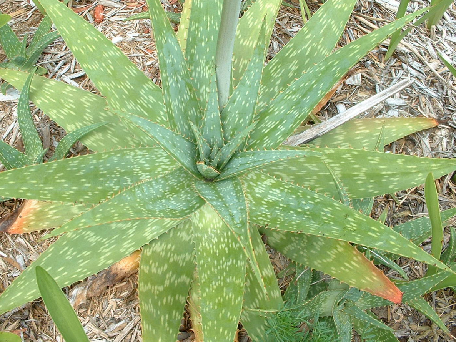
Distance from the aloe leaf at <321, 217> to the white weathered stick at <345, 115>? Roughly is fine. -> 23 cm
If I'm looking through this camera, how far away is the aloe leaf at <321, 217>? Roughly is fine. -> 63 cm
How far away does the white weathered stick sit from the point where this was shot? Roughly is fine. -> 83 cm
Tell me the depth offset from pixel <175, 178> to pixel <385, 64>. Roughly is fine. -> 29 cm
the depth at pixel <2, 185>? Roughly is fine. -> 63 cm
what depth is pixel <382, 123> at
Roughly is fine. -> 81 cm
